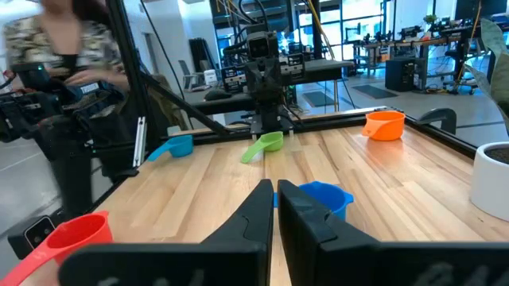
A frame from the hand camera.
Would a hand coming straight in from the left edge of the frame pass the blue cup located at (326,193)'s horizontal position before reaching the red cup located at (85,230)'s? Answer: no
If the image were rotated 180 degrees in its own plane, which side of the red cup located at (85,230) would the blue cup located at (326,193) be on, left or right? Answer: left
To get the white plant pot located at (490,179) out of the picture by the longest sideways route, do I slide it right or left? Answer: left
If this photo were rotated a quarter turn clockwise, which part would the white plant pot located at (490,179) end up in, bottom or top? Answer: bottom
